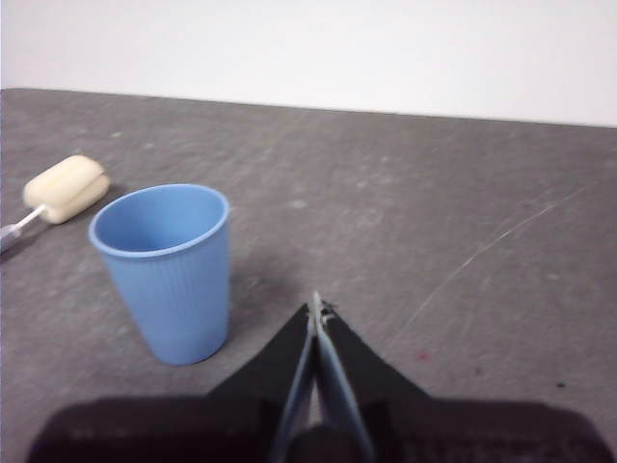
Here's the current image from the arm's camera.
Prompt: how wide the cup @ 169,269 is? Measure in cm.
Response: 7.2 cm

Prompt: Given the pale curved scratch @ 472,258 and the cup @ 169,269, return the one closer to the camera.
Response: the cup

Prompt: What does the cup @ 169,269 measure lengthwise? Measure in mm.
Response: 122 mm

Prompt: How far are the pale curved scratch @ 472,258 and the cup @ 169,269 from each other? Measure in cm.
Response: 27.5 cm

